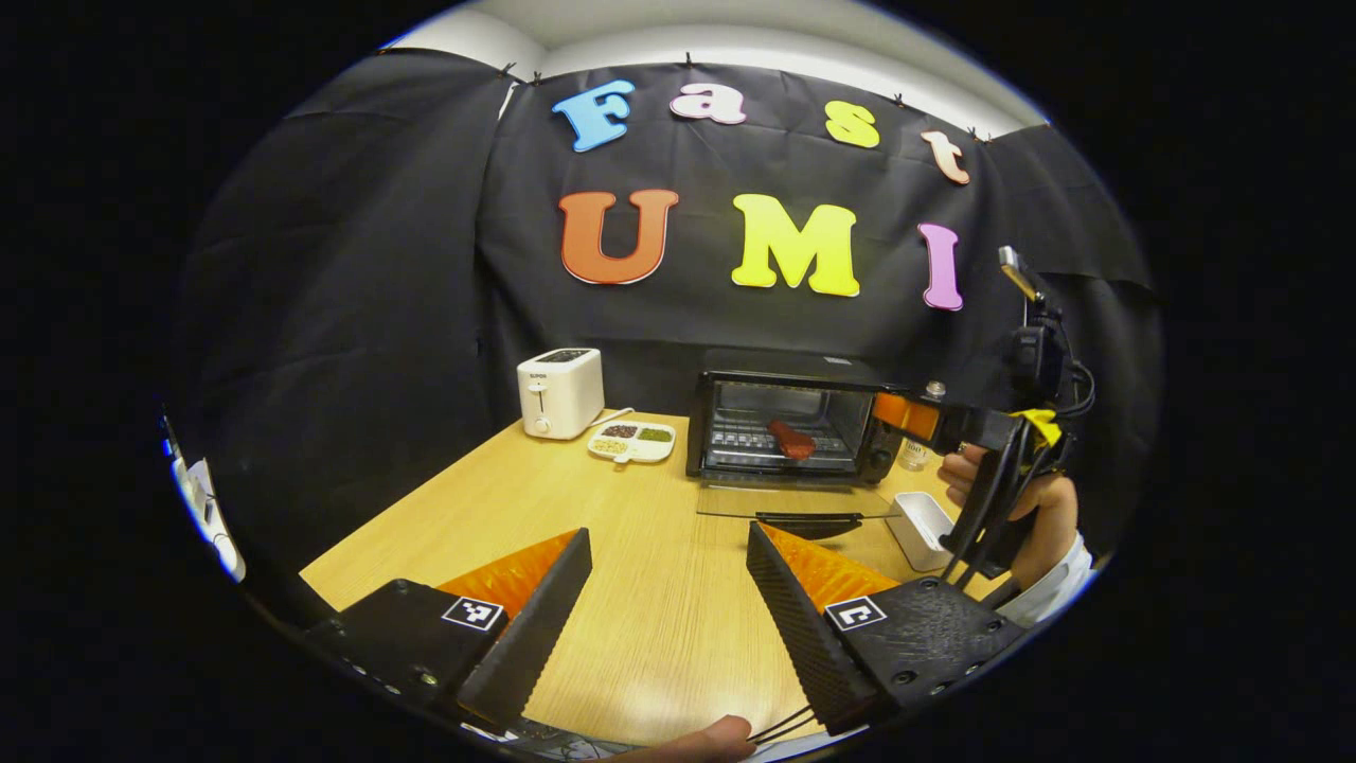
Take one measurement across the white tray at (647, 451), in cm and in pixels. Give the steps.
Real size ~ 15.2 cm
Edges: (590, 439), (673, 446)
Size in the image = sqrt((673 - 590)**2 + (446 - 439)**2) = 83 px
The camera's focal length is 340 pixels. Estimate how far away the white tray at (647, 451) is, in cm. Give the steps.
Distance from the camera = focal length * real size / size in the image = 340 * 15.2 / 83 = 62.3 cm
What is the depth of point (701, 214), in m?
0.742
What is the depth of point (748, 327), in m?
0.788
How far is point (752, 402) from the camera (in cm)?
70.9
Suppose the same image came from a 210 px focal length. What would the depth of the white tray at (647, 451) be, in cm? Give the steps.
Distance from the camera = focal length * real size / size in the image = 210 * 15.2 / 83 = 38.5 cm
